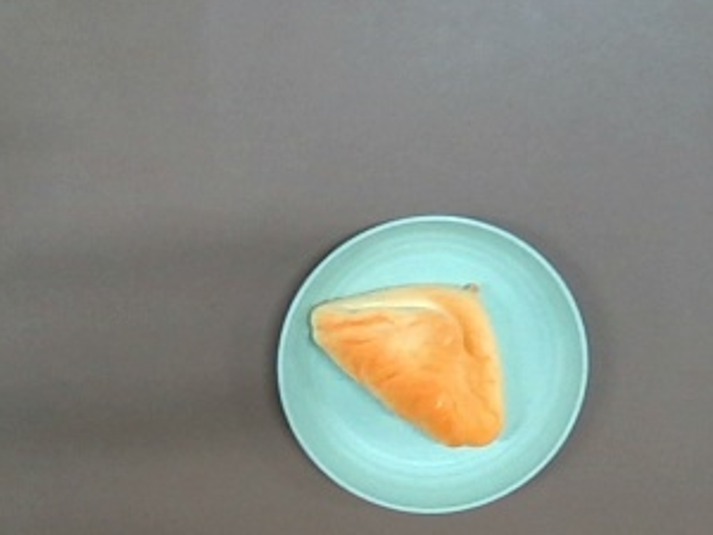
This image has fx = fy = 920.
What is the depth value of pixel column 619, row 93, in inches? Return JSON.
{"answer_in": 22.7}
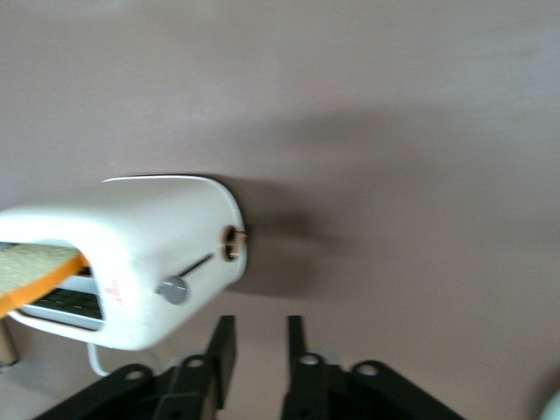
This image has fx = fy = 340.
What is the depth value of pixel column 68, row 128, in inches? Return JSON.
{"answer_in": 18.6}
